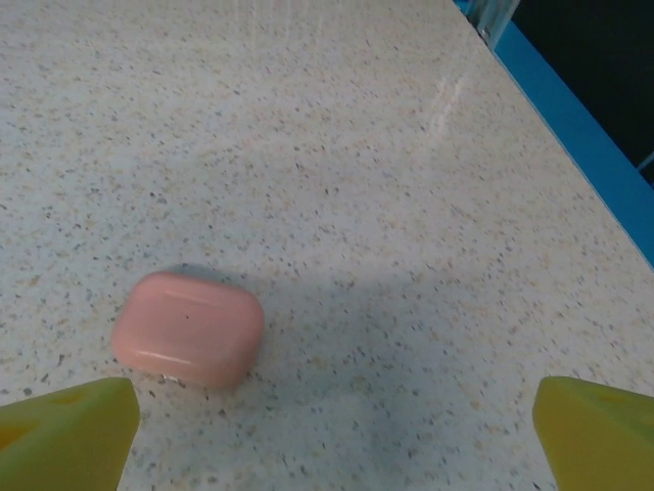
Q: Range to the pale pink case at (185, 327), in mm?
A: Estimated at 162 mm.
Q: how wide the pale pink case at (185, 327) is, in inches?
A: About 2.3 in, judging by the image.
